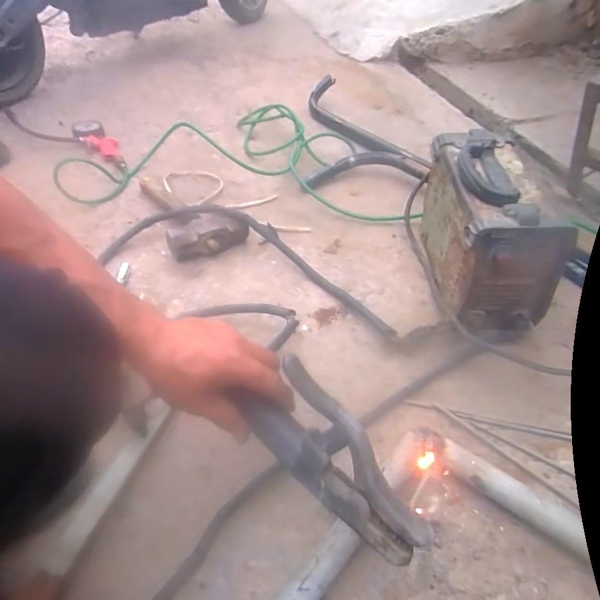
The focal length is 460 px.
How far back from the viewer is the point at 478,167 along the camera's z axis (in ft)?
2.183

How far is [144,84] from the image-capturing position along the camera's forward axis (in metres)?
1.468

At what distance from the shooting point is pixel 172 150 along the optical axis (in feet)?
3.707

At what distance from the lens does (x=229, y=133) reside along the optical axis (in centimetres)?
123.4

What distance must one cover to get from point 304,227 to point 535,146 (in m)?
0.713

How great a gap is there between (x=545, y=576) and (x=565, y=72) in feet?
5.732

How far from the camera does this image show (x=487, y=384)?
63.1 centimetres

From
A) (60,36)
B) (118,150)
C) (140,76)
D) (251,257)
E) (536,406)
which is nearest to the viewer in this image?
(536,406)

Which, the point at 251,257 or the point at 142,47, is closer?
the point at 251,257

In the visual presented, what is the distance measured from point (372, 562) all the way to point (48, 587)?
325 millimetres

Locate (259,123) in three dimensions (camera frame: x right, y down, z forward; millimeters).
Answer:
(-107, -468, 1209)

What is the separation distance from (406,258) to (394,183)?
25.9cm

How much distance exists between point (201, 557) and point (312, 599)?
0.408 feet

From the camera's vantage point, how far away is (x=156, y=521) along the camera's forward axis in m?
0.500

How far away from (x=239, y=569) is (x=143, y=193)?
30.30 inches

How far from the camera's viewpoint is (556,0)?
1639mm

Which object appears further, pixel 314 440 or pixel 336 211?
pixel 336 211

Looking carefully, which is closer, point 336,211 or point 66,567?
point 66,567

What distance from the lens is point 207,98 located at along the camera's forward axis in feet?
4.752

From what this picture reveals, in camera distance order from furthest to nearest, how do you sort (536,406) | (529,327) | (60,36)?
1. (60,36)
2. (529,327)
3. (536,406)

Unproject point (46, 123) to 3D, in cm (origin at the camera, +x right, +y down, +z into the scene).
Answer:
(-70.1, -48.9, 126.2)

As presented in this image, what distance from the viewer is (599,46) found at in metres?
1.613

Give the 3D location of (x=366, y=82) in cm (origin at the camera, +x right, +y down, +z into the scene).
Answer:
(21.8, -71.5, 150.1)
